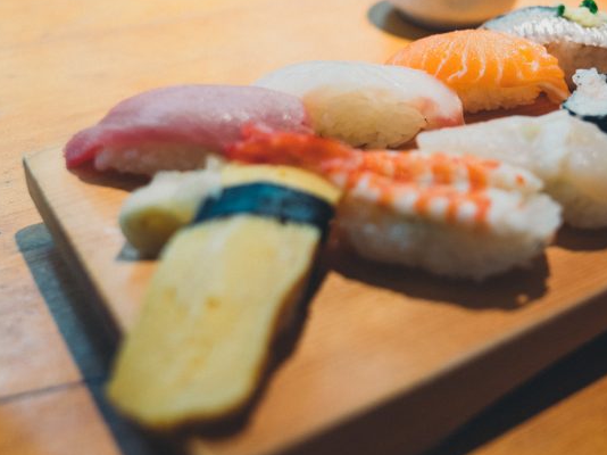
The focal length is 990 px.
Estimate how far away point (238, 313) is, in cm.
24.0
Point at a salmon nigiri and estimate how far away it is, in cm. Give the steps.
Position in the image: (487, 67)
Endpoints: (398, 51), (565, 83)
Span in pixels = √((565 - 398)² + (83 - 51)²) = 170 px
True span ≈ 6.2 cm
Distance = focal length × true span / span in pixels = 990 × 6.2 / 170 = 36.1 cm
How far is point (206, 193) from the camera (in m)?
0.27
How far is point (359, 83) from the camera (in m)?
0.33
